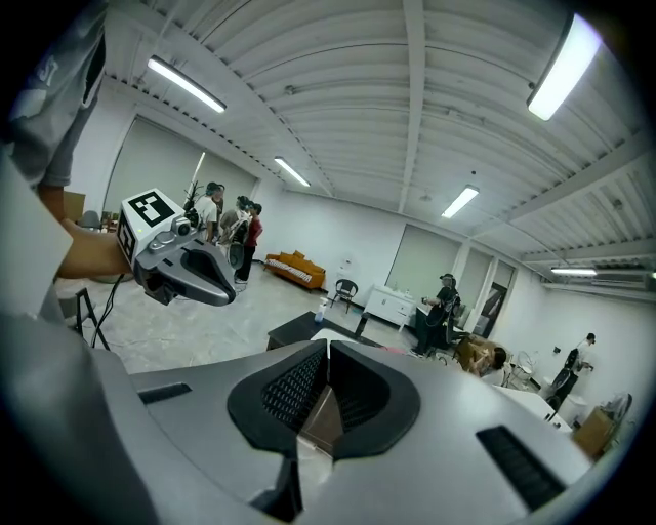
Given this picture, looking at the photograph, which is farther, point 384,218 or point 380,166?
point 384,218

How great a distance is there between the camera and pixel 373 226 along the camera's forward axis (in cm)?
397.7

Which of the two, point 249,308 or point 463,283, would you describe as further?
point 463,283

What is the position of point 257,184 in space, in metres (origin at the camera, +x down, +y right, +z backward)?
(-2.355, -2.092, -4.012)

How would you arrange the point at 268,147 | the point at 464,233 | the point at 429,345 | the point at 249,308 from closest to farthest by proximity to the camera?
1. the point at 249,308
2. the point at 429,345
3. the point at 268,147
4. the point at 464,233

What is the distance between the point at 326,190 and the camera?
3840mm

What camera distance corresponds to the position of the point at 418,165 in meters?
1.902

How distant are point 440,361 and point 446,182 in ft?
8.635

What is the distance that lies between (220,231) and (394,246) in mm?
3904

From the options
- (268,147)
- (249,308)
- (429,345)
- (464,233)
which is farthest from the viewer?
(464,233)

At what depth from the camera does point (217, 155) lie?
108.01 inches

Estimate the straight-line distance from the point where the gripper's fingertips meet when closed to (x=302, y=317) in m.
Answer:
0.993

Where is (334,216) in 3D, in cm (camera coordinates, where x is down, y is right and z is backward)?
(-135.8, 15.3, -431.1)

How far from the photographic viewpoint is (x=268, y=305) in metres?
2.525

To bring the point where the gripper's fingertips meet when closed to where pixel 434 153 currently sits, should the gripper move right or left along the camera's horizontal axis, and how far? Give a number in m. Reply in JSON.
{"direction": "right", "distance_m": 1.359}

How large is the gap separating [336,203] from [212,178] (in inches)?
130.72

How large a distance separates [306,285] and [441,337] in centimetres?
324.6

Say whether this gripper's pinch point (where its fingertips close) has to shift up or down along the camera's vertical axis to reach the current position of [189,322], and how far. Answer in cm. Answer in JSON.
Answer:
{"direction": "down", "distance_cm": 60.1}

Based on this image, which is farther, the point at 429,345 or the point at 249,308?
the point at 429,345

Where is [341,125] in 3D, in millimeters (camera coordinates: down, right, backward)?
(-1863, 168, -1667)

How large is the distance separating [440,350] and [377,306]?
182.9 centimetres

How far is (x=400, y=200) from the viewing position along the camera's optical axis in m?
2.974

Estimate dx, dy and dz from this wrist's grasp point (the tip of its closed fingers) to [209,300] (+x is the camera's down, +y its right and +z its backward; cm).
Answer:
(-0.9, -13.7, -5.0)

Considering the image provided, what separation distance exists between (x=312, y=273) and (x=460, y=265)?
3.802 m

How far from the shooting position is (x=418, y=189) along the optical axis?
2529 mm

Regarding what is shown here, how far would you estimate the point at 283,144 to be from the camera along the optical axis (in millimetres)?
2469

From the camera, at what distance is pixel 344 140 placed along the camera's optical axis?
1.988 metres
